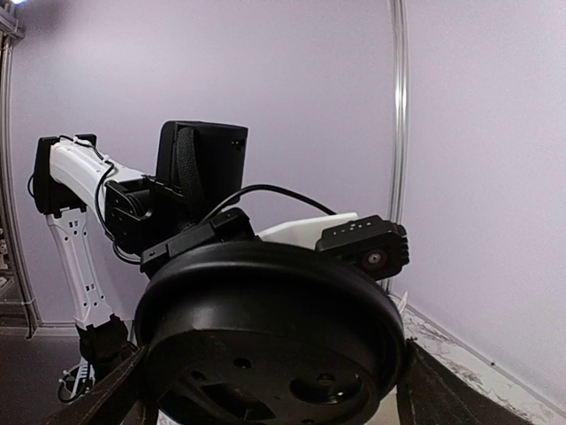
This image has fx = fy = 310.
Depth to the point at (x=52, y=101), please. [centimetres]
52
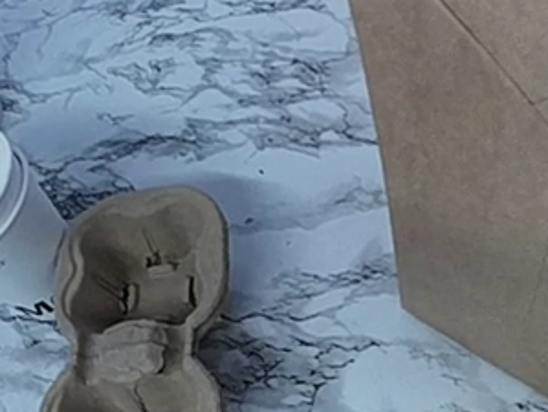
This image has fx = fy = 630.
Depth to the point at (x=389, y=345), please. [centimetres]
35
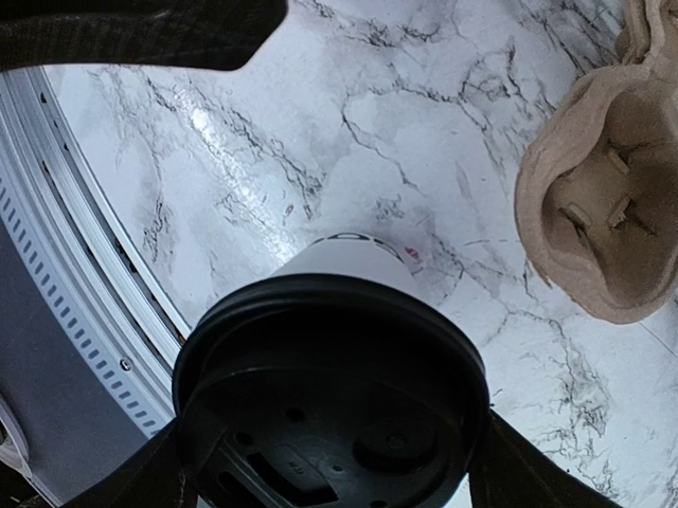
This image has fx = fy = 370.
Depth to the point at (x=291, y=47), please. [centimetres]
17
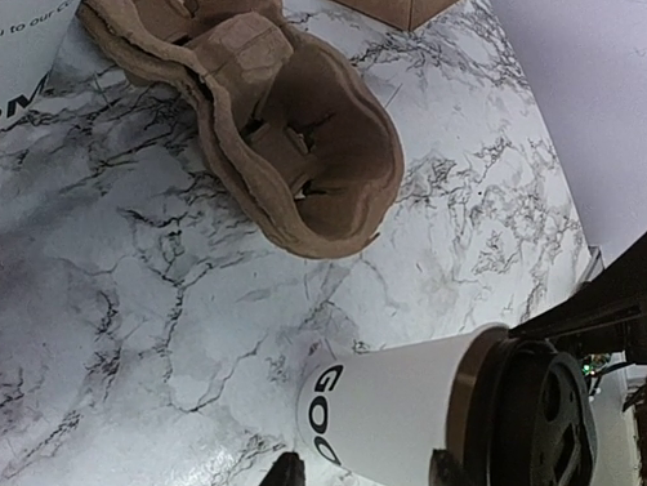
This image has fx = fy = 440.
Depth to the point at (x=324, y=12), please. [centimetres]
31
